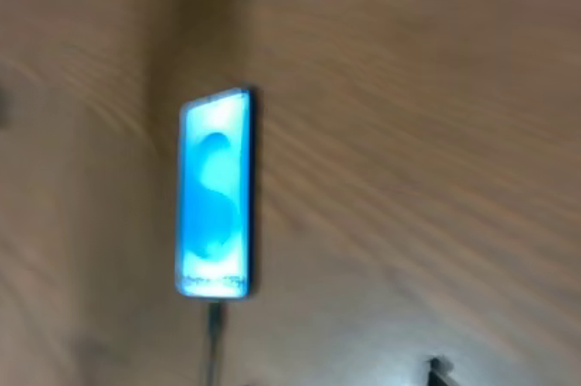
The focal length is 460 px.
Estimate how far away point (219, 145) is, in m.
0.351
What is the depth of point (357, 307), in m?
0.292
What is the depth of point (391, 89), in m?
0.287
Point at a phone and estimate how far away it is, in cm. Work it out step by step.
Position in the image: (213, 248)
Endpoints: (213, 298), (219, 93)
Size in the image = √((219 − 213)² + (298 − 93)²) = 205 px
Physical size ≈ 15.8 cm
Distance = focal length × physical size ÷ size in the image = 460 × 15.8 ÷ 205 = 35.5 cm
